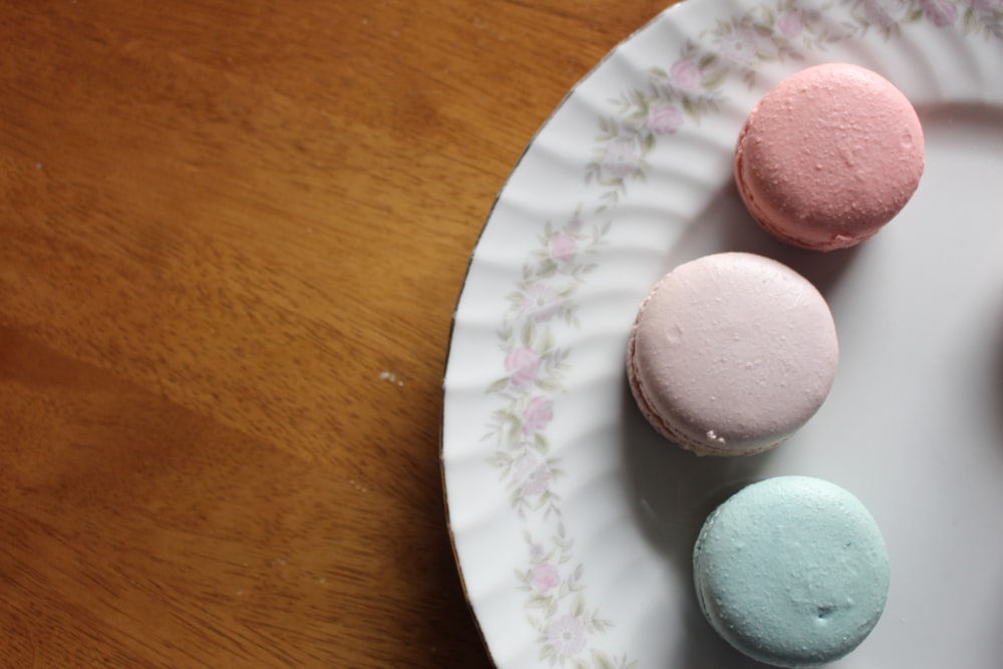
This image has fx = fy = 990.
How much is the width of the macaron seen at (731, 353)? -> My estimate is 4.5 cm.
Give me the depth of the macaron seen at (731, 353). -> Close to 21.0 cm.
